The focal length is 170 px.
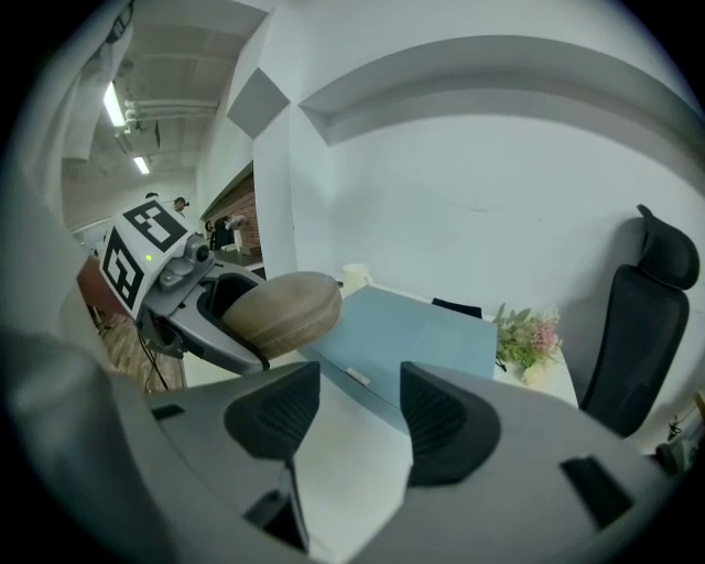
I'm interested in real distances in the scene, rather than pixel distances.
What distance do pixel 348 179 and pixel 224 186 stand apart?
1694 mm

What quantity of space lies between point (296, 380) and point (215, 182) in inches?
110.00

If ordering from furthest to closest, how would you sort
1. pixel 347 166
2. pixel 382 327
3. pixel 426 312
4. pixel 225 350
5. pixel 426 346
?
pixel 347 166
pixel 426 312
pixel 382 327
pixel 426 346
pixel 225 350

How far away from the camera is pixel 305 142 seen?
1.806 feet

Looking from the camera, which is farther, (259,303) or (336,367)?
(336,367)

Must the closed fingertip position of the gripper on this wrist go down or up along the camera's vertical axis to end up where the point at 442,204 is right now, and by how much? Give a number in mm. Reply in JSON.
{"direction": "up", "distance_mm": 288}

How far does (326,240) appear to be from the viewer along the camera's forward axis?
75.7 centimetres

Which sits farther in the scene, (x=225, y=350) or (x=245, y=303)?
(x=245, y=303)

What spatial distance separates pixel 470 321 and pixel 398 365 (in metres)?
0.19

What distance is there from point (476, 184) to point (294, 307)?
552mm

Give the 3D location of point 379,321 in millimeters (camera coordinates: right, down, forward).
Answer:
(46, 79, 314)

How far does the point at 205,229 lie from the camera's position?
88.33 inches

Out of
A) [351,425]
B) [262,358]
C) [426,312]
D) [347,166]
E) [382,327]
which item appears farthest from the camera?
[347,166]

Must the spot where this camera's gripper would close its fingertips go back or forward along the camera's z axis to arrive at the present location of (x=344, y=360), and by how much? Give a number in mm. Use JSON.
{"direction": "forward", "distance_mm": 125}

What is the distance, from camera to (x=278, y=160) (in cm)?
57.9

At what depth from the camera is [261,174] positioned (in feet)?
2.28

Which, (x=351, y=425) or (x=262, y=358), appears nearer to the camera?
(x=262, y=358)

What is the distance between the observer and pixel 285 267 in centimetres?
75.6

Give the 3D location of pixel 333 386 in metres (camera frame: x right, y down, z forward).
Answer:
(-0.037, 0.177, 0.249)

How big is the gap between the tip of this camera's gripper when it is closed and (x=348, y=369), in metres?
0.13

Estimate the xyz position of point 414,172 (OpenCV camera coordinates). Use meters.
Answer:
(0.193, -0.353, 0.470)

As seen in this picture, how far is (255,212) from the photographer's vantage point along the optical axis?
4.244 ft

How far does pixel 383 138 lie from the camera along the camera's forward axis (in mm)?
484

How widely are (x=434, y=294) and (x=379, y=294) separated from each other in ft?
0.84

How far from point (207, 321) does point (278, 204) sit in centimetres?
69.0

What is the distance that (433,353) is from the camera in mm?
233

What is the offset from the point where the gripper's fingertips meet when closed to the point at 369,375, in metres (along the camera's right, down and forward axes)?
(0.026, 0.076, 0.101)
